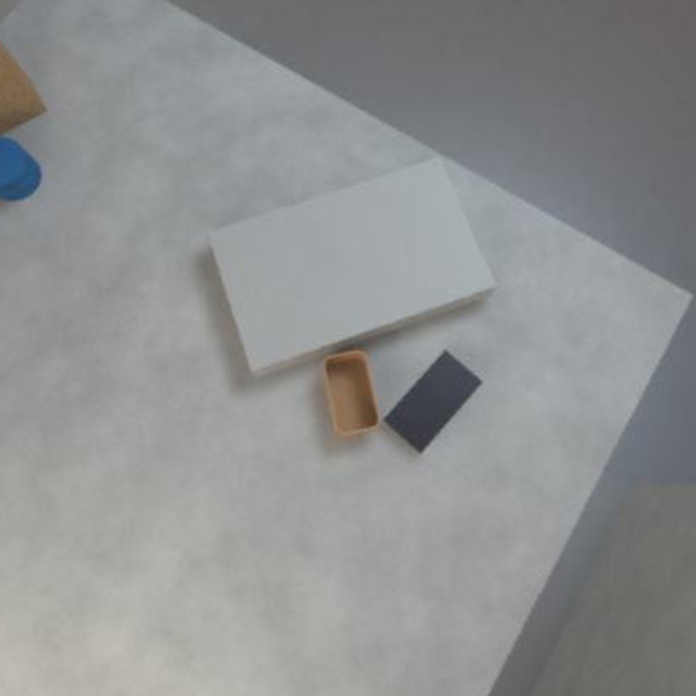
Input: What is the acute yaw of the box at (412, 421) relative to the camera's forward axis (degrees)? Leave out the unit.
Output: 40
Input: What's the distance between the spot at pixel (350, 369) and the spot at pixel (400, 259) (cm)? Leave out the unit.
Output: 11.3
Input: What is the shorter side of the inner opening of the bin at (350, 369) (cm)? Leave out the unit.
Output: 3.7
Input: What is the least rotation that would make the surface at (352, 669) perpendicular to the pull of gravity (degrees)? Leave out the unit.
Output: 0
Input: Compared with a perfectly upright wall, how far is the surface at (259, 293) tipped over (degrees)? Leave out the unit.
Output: 90
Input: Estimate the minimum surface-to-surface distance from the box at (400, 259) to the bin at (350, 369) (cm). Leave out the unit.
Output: 0.9
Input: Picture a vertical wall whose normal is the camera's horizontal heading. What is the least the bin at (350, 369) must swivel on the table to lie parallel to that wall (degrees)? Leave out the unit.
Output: 78
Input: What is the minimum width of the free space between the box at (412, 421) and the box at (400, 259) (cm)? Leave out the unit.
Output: 3.6
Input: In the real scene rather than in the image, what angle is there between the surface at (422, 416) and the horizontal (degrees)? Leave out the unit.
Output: 0
